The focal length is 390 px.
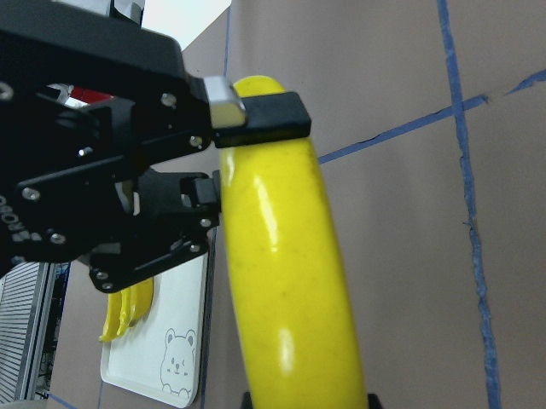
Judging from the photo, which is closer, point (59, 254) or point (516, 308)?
point (59, 254)

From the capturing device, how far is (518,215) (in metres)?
0.31

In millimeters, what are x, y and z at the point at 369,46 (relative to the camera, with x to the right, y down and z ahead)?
(113, -185, 464)

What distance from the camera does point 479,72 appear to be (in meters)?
0.35

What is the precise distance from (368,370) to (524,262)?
17.0 cm

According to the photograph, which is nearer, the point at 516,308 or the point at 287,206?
the point at 287,206

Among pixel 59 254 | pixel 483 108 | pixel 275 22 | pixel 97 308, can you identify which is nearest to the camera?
pixel 59 254

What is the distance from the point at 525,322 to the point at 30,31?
1.117 ft

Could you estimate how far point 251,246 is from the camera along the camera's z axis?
0.506 feet

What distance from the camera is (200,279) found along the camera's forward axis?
628 millimetres

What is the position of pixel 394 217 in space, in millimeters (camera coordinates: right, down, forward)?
(119, 14, 390)

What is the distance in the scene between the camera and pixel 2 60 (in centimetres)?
12.7

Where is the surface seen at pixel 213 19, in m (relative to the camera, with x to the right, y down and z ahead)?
(-0.125, -0.383, 0.819)

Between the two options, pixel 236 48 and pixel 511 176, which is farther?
pixel 236 48

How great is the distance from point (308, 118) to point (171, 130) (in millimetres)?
59

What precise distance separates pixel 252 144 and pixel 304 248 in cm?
5.2

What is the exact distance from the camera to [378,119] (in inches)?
16.96

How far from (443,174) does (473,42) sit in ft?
0.42

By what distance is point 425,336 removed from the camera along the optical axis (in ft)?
1.12

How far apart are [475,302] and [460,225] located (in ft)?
0.21

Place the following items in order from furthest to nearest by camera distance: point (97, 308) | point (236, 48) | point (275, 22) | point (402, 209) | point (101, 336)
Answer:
point (97, 308) > point (101, 336) > point (236, 48) > point (275, 22) > point (402, 209)

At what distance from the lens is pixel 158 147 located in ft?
0.55

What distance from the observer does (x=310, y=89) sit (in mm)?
529
